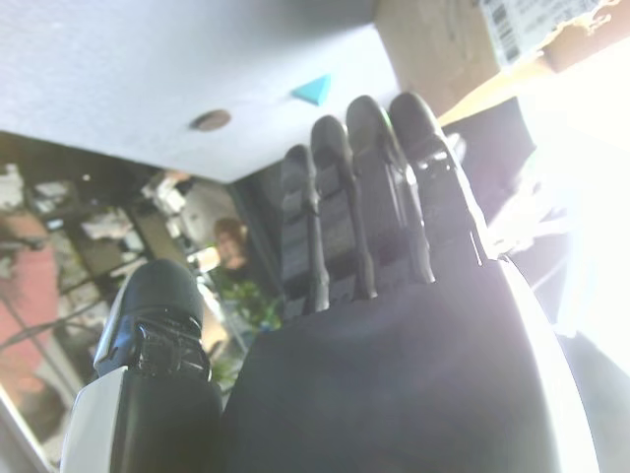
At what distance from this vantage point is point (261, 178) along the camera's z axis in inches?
35.02
